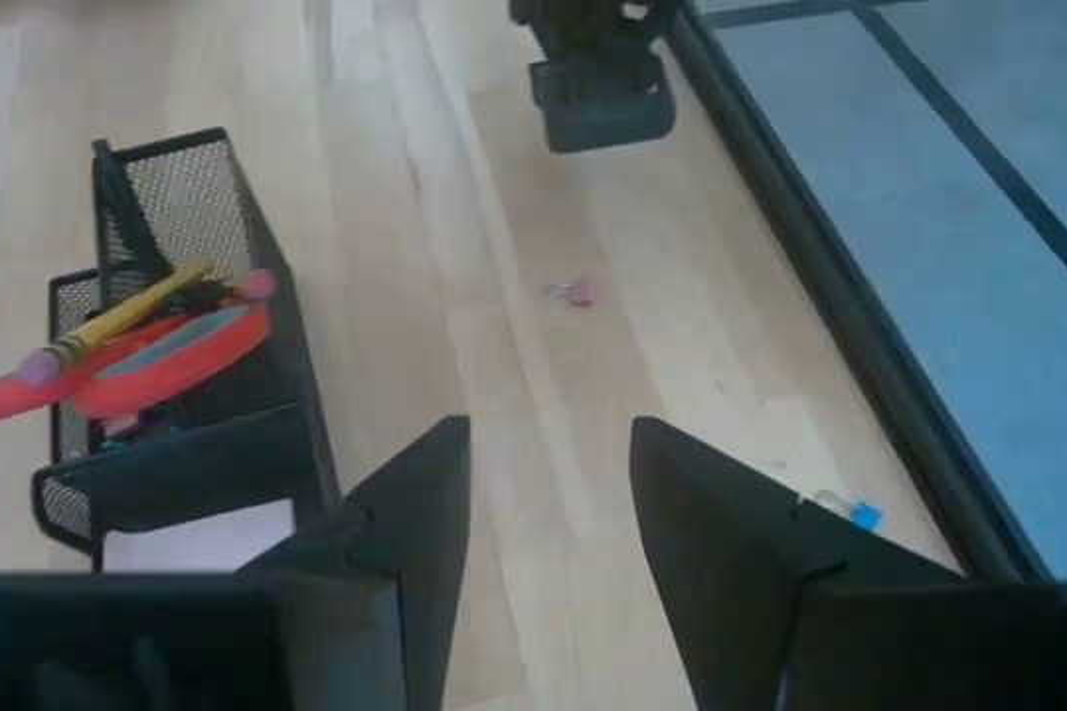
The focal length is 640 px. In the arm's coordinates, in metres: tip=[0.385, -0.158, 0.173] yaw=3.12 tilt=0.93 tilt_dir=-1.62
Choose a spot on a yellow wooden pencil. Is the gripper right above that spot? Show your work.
Yellow wooden pencil: pixel (131, 315)
Spot straight below the gripper: (497, 635)
Error right in the image ≈ -0.115 m
Error up in the image ≈ 0.069 m
Image right, in the arm's axes = (cos(yaw), sin(yaw)) = (cos(3.12), sin(3.12)) = (-1.000, 0.022)
Image up, in the arm's axes = (-sin(yaw), cos(yaw)) = (-0.022, -1.000)
Move = error right · image right + error up · image up = -0.115 · (-1.000, 0.022) + 0.069 · (-0.022, -1.000) = (0.113, -0.072) m
New position = tip + move = (0.385, -0.158) + (0.113, -0.072) = (0.498, -0.230) m
Distance to move = √(0.113² + (-0.072)²) = 0.134 m
Lined up (within 0.02 m)? 0.134 ≥ 0.02, so no
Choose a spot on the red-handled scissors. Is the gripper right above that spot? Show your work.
Red-handled scissors: pixel (121, 370)
Spot straight below the gripper: (497, 635)
Error right in the image ≈ -0.097 m
Error up in the image ≈ 0.035 m
Image right, in the arm's axes = (cos(yaw), sin(yaw)) = (cos(3.12), sin(3.12)) = (-1.000, 0.022)
Image up, in the arm's axes = (-sin(yaw), cos(yaw)) = (-0.022, -1.000)
Move = error right · image right + error up · image up = -0.097 · (-1.000, 0.022) + 0.035 · (-0.022, -1.000) = (0.096, -0.037) m
New position = tip + move = (0.385, -0.158) + (0.096, -0.037) = (0.481, -0.195) m
Distance to move = √(0.096² + (-0.037)²) = 0.103 m
Lined up (within 0.02 m)? 0.103 ≥ 0.02, so no
